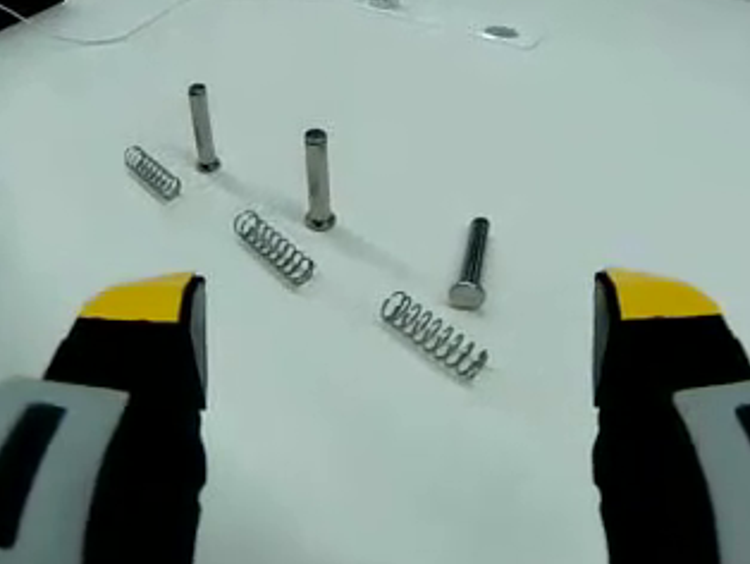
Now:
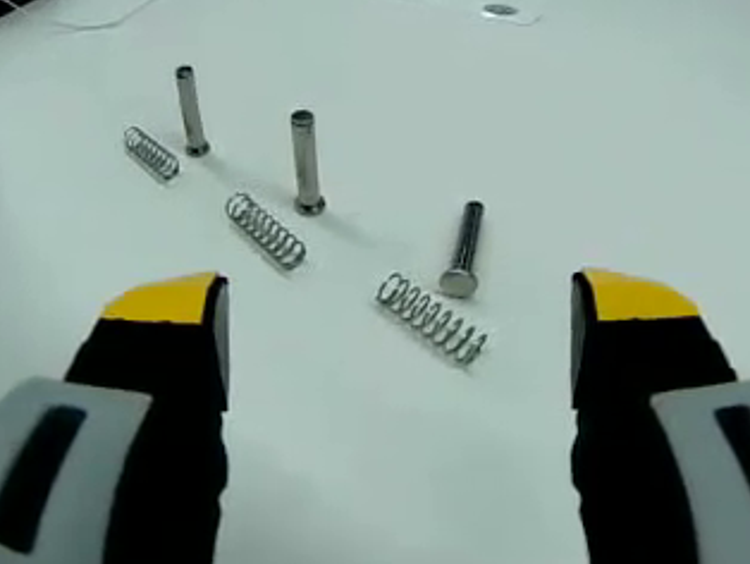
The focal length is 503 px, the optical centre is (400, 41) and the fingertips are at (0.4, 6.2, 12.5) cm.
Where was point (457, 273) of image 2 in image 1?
[465, 286]
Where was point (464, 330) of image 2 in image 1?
[465, 346]
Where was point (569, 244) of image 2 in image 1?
[573, 261]
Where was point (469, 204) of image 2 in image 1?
[475, 220]
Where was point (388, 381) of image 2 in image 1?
[394, 393]
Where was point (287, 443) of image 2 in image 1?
[291, 458]
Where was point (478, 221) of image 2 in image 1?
[485, 236]
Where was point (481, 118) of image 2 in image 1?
[485, 137]
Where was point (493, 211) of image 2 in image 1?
[498, 227]
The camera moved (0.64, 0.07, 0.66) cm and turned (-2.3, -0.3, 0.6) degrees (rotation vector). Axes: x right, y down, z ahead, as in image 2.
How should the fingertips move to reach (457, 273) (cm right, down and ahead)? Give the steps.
Same point in image 1: (465, 286)
Lens distortion: too large to triangulate
Estimated depth: about 20.0 cm
Right of the camera: about 2.5 cm
Down from the camera: about 10.0 cm
Offset = (right, down, depth) - fingertips = (2.5, 10.0, 20.0) - (0.4, 6.2, 12.5) = (2.1, 3.8, 7.5) cm
Would closing now pinch that exact spot? no
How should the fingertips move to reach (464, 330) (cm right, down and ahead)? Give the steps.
Same point in image 1: (465, 346)
Lens distortion: too large to triangulate
Estimated depth: about 18.6 cm
Right of the camera: about 2.7 cm
Down from the camera: about 12.2 cm
Offset = (right, down, depth) - fingertips = (2.7, 12.2, 18.6) - (0.4, 6.2, 12.5) = (2.3, 6.0, 6.1) cm
Would closing now pinch that exact spot? no
